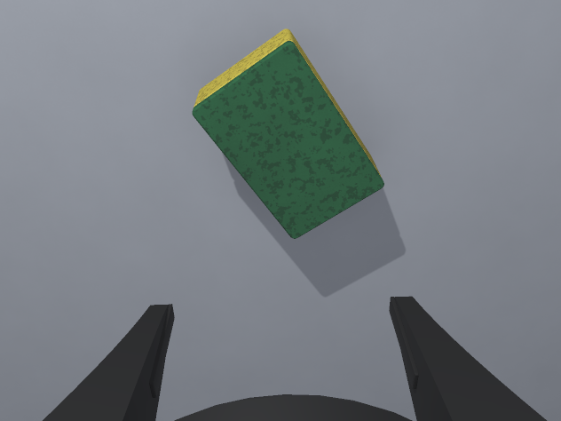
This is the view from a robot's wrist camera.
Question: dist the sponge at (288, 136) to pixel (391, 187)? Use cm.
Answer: Around 10.1 centimetres.

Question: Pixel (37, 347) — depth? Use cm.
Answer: Around 41.7 centimetres.

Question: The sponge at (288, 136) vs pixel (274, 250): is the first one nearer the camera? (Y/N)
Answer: Y.

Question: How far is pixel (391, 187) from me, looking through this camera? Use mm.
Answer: Around 357 millimetres.

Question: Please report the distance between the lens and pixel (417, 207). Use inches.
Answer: Around 14.4 inches.

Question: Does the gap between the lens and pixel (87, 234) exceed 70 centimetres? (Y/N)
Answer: N.

